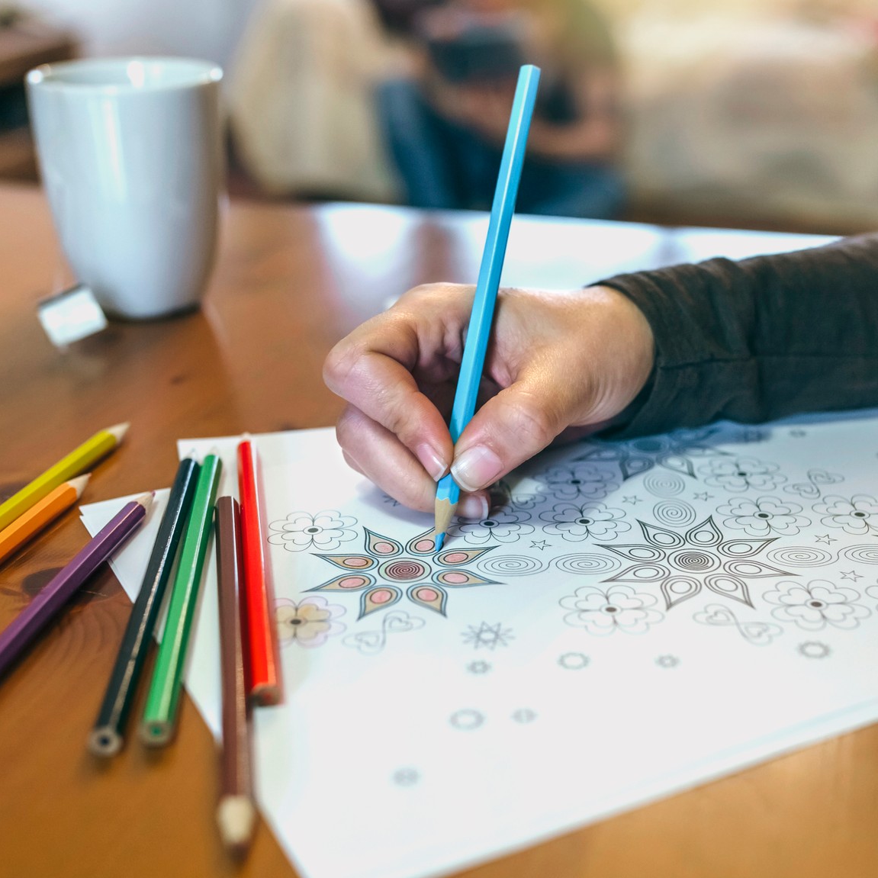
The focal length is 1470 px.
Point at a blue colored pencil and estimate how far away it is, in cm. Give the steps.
Pixel: (487, 289)
Opposite edges: (434, 548), (531, 65)
Apparent size = √((531 − 434)² + (548 − 65)²) = 493 px
Real size ≈ 16.9 cm
Depth = focal length × real size / apparent size = 1470 × 16.9 / 493 = 50.4 cm
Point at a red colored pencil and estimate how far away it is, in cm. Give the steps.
Pixel: (257, 583)
Opposite edges: (245, 440), (265, 704)
Apparent size = √((265 − 245)² + (704 − 440)²) = 265 px
Real size ≈ 8.0 cm
Depth = focal length × real size / apparent size = 1470 × 8.0 / 265 = 44.4 cm
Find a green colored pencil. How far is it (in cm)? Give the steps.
Pixel: (181, 610)
Opposite edges: (154, 745), (213, 455)
Apparent size = √((213 − 154)² + (745 − 455)²) = 296 px
Real size ≈ 8.8 cm
Depth = focal length × real size / apparent size = 1470 × 8.8 / 296 = 43.7 cm
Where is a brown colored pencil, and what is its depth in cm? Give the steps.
Pixel: (233, 693)
Opposite edges: (227, 497), (239, 860)
Apparent size = √((239 − 227)² + (860 − 497)²) = 363 px
Real size ≈ 9.9 cm
Depth = focal length × real size / apparent size = 1470 × 9.9 / 363 = 40.1 cm
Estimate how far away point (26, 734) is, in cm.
40.9
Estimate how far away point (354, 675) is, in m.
0.433
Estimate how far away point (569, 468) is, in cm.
55.6
